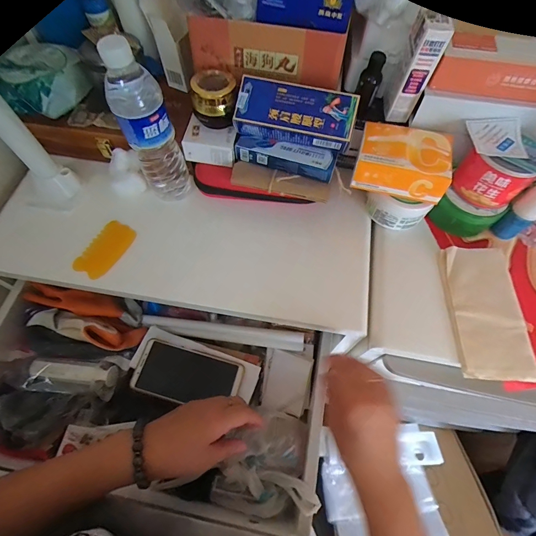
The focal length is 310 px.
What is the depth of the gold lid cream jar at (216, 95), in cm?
42.5
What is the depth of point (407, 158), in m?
0.40
